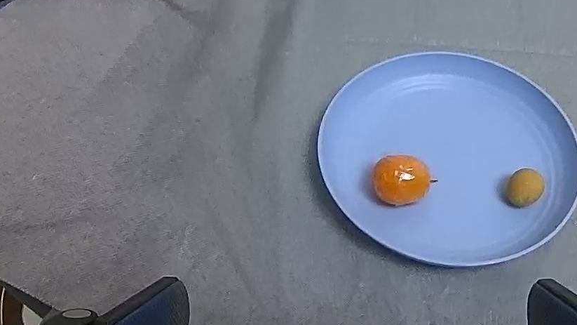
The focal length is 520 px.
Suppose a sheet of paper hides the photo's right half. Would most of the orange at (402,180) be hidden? yes
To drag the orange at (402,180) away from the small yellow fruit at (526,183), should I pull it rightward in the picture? no
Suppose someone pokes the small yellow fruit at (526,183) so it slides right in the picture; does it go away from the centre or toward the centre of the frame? away from the centre
